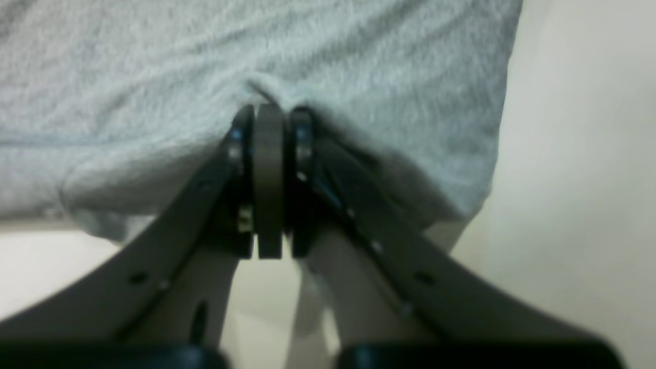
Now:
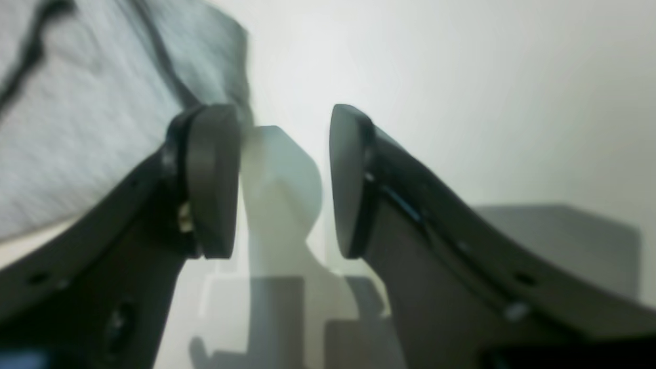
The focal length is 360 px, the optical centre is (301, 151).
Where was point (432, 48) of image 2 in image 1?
[603, 37]
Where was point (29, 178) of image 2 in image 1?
[314, 30]
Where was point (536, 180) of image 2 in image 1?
[646, 123]
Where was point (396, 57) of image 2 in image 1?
[580, 35]
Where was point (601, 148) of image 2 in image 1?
out of view
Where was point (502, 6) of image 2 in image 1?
[647, 27]
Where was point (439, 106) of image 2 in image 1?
[599, 69]
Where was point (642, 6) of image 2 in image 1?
out of view
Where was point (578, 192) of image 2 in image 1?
out of view
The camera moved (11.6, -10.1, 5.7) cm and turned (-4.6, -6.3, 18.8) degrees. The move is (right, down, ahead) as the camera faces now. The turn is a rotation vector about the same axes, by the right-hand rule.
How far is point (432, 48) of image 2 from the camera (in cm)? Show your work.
In image 1: (603, 37)
Lens distortion: small
Without the rotation = (603, 37) rotated by (4.6, 6.3, -18.8) degrees = (624, -122)
Disparity in x = 624 − 432 = 192 px
Pixels from centre = 624 − 301 = 323 px
Depth = (focal length × move right − pixels from centre × move ahead) ÷ disparity = (360 × 11.6 − 323 × 5.7) ÷ 192 = (4176 − 1841.1) ÷ 192 = 2334.9 ÷ 192 = 12.2 cm
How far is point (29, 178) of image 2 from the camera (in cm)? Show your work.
In image 1: (314, 30)
Lens distortion: small
Without the rotation = (314, 30) rotated by (4.6, 6.3, -18.8) degrees = (308, -7)
Disparity in x = 308 − 29 = 279 px
Pixels from centre = 308 − 301 = 7 px
Depth = (focal length × move right − pixels from centre × move ahead) ÷ disparity = (360 × 11.6 − 7 × 5.7) ÷ 279 = (4176 − 39.9) ÷ 279 = 4136.1 ÷ 279 = 14.8 cm
